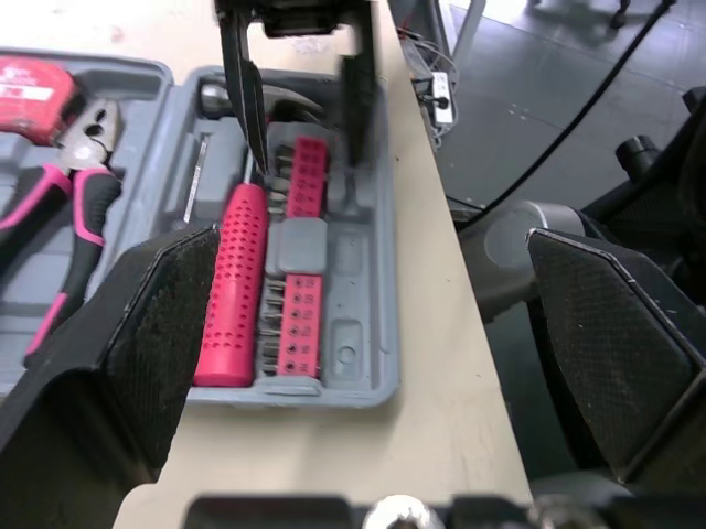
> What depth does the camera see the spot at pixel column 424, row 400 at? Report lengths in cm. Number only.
18.5
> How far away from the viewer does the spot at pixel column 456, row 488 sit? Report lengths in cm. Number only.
16.9
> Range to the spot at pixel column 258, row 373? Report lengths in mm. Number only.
177
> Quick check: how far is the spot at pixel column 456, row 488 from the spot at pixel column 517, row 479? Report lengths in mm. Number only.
27
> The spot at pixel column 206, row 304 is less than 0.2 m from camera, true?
Yes.
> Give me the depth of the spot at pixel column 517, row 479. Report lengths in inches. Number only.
6.9
